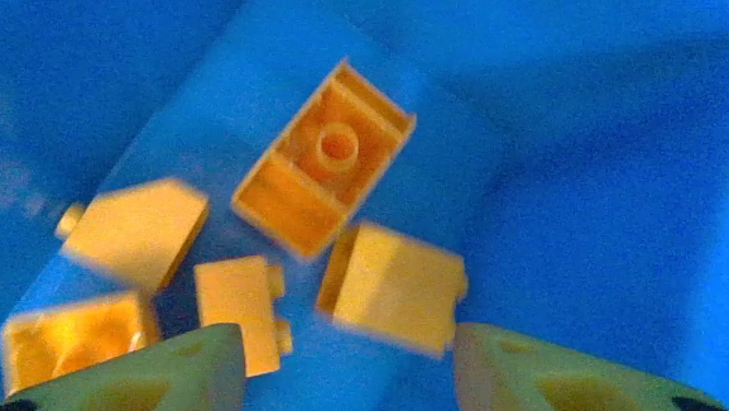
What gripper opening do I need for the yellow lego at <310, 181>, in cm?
3.2 centimeters

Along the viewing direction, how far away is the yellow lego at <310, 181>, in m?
0.149 meters

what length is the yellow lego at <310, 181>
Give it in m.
0.061 meters

